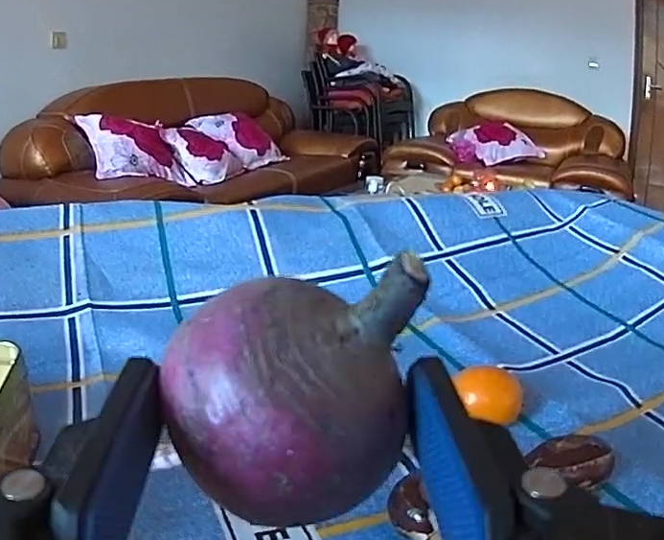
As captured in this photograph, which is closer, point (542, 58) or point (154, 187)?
point (154, 187)

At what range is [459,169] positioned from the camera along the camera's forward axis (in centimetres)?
331.3

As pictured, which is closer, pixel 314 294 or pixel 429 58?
pixel 314 294

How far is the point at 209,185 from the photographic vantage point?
8.467ft

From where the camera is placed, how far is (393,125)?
165.22 inches

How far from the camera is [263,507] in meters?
0.101

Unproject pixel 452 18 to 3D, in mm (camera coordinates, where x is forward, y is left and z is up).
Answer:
(4104, -949, 1884)

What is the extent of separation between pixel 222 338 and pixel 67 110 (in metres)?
2.867

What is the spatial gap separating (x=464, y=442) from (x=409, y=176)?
3080 mm

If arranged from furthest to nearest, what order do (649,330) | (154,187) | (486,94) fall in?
(486,94), (154,187), (649,330)

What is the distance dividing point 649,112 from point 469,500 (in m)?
4.482

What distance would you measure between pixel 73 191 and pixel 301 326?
234.6 centimetres

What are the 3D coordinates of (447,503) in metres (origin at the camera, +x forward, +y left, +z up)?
(0.090, -0.019, -0.038)

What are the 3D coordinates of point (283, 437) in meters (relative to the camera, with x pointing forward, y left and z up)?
(0.097, 0.008, -0.029)

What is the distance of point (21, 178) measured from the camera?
2.350 meters

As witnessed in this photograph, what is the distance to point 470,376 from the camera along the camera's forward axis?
1.000 feet

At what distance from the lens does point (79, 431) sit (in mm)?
90

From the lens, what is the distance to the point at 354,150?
3549 mm

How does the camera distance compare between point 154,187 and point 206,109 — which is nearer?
point 154,187

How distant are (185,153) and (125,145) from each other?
31.0 cm

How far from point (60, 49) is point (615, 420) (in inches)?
119.17

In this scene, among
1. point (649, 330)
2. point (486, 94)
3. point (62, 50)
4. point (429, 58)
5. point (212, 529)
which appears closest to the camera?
point (212, 529)

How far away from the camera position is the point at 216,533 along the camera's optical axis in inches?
8.92
